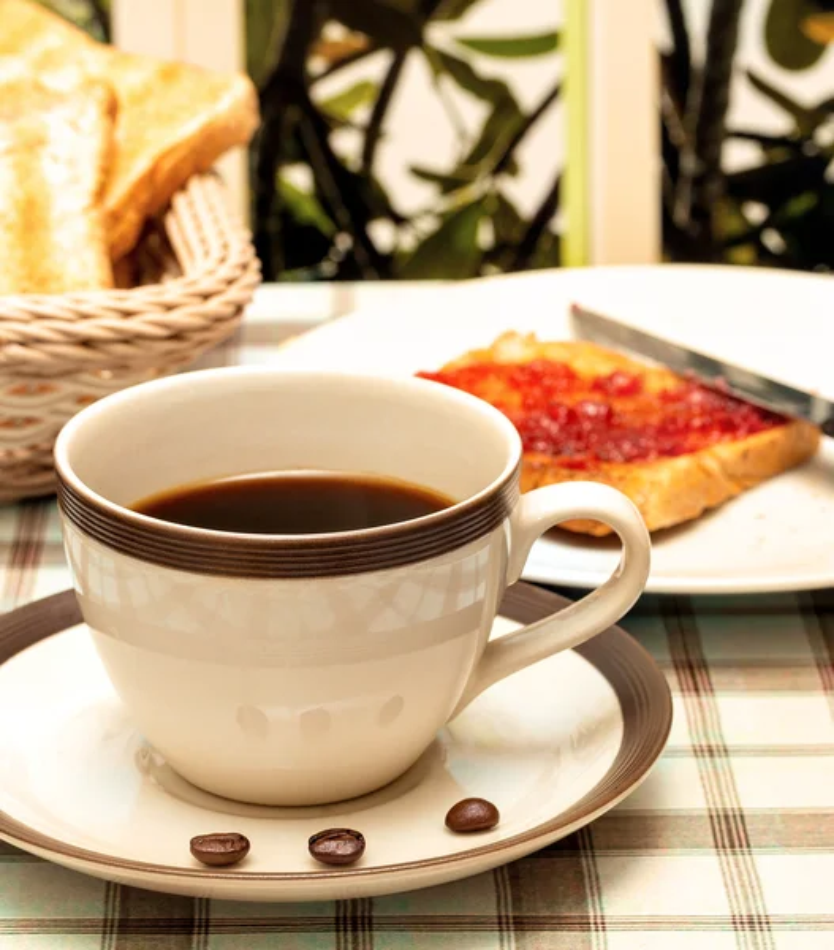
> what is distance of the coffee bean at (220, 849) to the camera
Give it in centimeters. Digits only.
39.4
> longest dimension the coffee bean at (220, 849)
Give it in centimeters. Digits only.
1.1
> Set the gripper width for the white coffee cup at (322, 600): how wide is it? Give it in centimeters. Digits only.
11.2
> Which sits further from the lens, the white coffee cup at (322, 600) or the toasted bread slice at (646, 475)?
toasted bread slice
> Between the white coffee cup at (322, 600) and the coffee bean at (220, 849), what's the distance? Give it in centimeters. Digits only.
5.2
